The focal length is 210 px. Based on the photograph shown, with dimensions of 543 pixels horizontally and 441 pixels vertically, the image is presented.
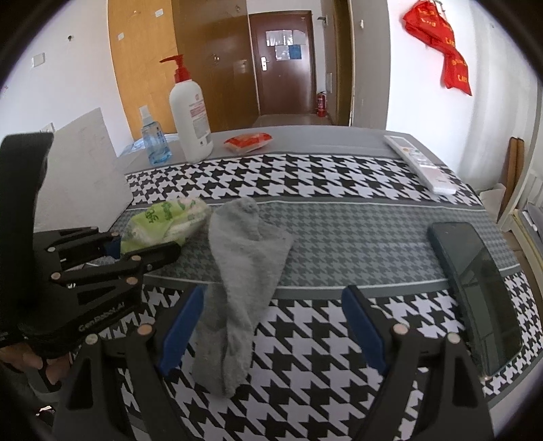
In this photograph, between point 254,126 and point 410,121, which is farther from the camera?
point 254,126

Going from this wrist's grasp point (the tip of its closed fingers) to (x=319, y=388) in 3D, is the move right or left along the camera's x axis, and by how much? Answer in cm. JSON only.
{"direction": "right", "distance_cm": 2.7}

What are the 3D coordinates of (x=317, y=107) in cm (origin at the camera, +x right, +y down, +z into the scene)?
(78.2, -213.8, 309.1)

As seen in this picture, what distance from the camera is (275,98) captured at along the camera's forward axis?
10.179ft

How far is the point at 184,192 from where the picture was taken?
26.5 cm

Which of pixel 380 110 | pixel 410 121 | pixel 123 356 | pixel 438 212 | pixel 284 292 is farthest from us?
pixel 380 110

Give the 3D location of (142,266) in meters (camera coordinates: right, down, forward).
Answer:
(-0.089, 0.024, 0.121)

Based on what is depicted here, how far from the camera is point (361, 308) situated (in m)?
0.087

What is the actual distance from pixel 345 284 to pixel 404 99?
1281mm

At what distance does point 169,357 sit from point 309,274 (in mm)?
118

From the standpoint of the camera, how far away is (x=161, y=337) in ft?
0.216

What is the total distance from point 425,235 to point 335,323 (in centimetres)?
13.6

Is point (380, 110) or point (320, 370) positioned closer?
point (320, 370)

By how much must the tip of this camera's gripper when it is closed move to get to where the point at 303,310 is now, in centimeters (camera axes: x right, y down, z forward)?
(2.1, 1.9, 0.7)

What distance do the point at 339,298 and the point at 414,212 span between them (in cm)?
14.3

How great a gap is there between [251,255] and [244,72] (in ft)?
10.209

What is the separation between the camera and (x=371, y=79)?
3.417 feet

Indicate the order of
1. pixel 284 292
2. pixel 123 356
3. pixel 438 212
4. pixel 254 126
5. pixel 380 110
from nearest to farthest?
1. pixel 123 356
2. pixel 284 292
3. pixel 438 212
4. pixel 380 110
5. pixel 254 126

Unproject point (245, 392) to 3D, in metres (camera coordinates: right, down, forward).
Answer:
(-0.016, 0.098, 0.098)

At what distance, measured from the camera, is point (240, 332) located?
0.111 meters

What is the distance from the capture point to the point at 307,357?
0.113 metres

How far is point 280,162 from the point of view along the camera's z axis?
11.58 inches

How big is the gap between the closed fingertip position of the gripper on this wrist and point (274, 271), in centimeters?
1.9

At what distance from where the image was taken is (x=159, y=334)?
6.7 centimetres

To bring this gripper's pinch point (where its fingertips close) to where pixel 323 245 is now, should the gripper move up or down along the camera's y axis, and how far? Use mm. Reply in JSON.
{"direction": "up", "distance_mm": 24}

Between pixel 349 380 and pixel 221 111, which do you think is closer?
pixel 349 380

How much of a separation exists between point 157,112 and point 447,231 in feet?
5.402
